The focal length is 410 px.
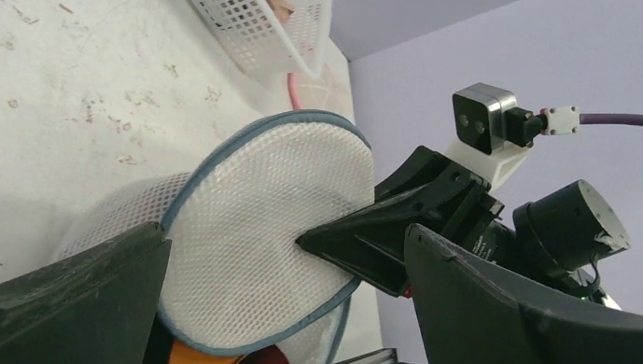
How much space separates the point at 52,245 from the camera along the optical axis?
0.288 meters

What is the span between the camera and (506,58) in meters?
0.924

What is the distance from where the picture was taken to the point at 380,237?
278 millimetres

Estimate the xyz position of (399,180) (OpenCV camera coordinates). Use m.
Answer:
(0.057, -0.001, 0.299)

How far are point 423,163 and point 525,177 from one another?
641 mm

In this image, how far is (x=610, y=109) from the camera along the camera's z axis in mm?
808

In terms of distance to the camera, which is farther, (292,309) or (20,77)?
(20,77)

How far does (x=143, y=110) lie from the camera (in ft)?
1.300

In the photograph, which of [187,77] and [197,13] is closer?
[187,77]

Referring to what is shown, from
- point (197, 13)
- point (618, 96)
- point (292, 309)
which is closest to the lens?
point (292, 309)

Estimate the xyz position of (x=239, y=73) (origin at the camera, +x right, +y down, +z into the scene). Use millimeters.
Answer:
(-118, -156, 573)

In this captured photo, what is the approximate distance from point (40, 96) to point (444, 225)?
1.047ft

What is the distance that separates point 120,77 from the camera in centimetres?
37.9

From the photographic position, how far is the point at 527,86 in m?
0.889

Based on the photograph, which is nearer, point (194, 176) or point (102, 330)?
point (102, 330)

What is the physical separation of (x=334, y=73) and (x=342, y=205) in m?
0.718

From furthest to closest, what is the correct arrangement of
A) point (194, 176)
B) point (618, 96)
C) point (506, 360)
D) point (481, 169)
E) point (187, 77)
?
point (618, 96) > point (187, 77) > point (481, 169) > point (194, 176) > point (506, 360)

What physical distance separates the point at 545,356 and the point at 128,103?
400 mm

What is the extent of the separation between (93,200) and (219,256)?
0.579 feet

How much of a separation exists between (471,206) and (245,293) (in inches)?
6.15

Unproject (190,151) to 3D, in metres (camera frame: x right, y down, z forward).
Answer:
(-0.147, -0.034, 0.446)

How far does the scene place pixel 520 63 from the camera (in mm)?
907

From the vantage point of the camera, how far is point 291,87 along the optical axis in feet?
2.315
